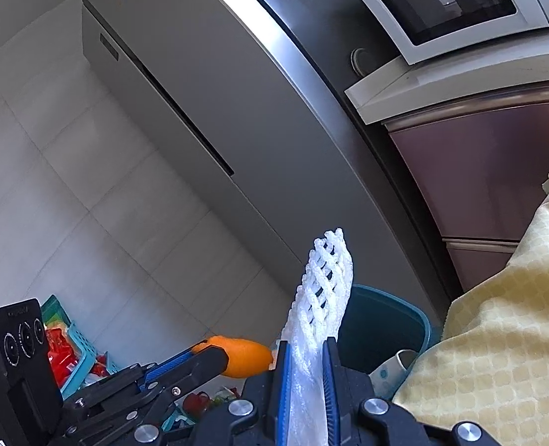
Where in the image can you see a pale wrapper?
[394, 363]

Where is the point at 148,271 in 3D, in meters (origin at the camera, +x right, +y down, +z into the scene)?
(-0.567, 0.195, 1.269)

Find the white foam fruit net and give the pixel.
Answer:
(316,328)

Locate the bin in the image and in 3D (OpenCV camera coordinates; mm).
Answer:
(380, 328), at (137, 134, 361)

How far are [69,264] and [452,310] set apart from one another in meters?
1.375

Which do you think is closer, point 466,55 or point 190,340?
point 466,55

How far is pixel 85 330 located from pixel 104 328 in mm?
99

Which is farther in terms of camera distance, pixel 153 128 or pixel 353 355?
pixel 153 128

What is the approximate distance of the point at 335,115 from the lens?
58.4 centimetres

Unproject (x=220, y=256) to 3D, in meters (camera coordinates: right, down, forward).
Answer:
(-0.254, 0.153, 1.427)

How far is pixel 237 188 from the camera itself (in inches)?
41.27

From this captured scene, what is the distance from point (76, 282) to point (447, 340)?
4.496 ft

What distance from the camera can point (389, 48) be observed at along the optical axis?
0.664m

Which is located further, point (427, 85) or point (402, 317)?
point (427, 85)

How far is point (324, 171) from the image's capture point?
672 millimetres

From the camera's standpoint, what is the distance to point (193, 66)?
0.690 metres

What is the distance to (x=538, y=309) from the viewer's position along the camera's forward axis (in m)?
0.133

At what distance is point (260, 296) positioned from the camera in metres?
1.500

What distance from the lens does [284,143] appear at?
2.284ft

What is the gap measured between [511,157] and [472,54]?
0.221 metres
